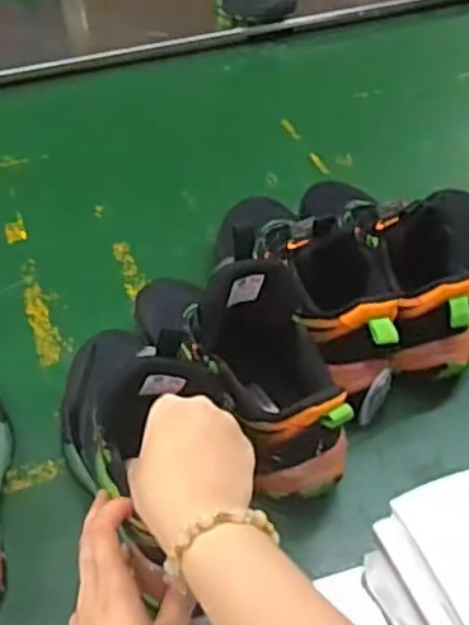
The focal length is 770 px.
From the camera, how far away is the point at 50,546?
0.539 m

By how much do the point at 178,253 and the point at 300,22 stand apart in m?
0.541

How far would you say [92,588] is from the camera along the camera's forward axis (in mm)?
445

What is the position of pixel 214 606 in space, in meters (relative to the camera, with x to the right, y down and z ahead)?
(-0.011, 0.139, 0.367)

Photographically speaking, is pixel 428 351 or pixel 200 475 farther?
pixel 428 351

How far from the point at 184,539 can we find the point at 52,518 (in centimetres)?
19.8

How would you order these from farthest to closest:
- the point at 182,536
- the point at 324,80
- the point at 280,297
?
the point at 324,80 > the point at 280,297 > the point at 182,536

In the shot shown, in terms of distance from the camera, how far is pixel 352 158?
0.955m

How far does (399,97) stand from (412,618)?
28.69 inches

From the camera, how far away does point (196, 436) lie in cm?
45.3

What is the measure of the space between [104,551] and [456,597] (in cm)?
21.7

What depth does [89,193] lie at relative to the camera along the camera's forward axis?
2.830 ft

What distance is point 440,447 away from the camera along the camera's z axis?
66.0cm

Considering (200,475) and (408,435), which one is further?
(408,435)

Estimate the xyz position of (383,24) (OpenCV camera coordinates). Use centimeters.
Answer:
(21.6, -42.7, 116.9)

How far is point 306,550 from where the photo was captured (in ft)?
1.915

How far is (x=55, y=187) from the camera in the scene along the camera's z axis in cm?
87.0

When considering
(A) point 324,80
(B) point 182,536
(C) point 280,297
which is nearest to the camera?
(B) point 182,536

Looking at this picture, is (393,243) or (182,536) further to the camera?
(393,243)

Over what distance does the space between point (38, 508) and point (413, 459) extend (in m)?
0.302

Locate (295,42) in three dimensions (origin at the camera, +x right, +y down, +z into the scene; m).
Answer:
(0.086, -0.396, 1.141)

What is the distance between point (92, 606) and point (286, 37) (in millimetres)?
934

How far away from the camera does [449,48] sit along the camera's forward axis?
1.119m
